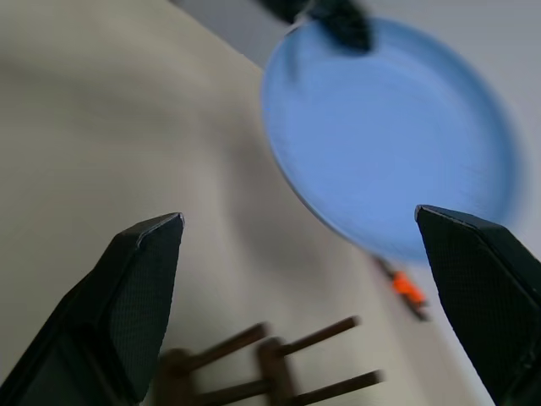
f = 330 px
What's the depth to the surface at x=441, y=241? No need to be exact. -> 0.09 meters
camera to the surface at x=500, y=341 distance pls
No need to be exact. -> 0.07 meters
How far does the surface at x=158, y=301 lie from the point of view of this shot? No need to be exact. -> 0.08 meters
